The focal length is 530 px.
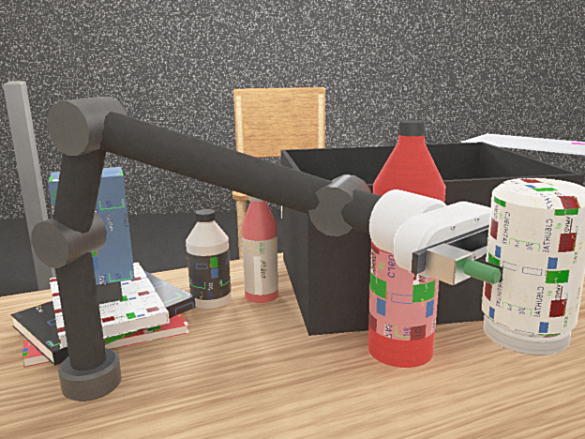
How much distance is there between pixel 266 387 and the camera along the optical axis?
2.122 feet

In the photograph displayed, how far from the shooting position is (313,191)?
547mm

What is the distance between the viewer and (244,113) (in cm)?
242.8

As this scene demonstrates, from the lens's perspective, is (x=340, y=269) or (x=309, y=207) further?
(x=340, y=269)

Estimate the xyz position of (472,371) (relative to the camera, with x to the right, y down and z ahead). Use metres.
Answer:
(0.229, 0.194, 0.672)

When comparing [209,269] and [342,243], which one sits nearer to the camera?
[342,243]

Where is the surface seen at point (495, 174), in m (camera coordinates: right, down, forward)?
(0.377, -0.085, 0.977)

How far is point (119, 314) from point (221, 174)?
0.308m

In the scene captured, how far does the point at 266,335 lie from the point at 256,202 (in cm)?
20.7

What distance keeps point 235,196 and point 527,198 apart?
182.4 cm

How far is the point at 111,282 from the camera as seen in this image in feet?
2.485

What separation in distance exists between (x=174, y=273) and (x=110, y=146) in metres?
0.493

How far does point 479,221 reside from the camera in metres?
0.461

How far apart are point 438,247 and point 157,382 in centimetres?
41.8

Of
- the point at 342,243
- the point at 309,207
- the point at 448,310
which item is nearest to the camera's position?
the point at 309,207

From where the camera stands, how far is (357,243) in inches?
28.79

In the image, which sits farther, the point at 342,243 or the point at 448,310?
the point at 448,310

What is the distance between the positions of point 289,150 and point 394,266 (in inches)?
15.77

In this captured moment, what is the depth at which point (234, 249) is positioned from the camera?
2.826 m

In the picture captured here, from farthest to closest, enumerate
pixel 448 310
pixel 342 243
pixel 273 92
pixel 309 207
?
1. pixel 273 92
2. pixel 448 310
3. pixel 342 243
4. pixel 309 207

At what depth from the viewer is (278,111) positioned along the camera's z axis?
2436mm

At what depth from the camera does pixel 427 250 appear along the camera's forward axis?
16.14 inches

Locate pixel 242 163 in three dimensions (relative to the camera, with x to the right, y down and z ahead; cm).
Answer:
(-5.2, -5.7, 54.0)
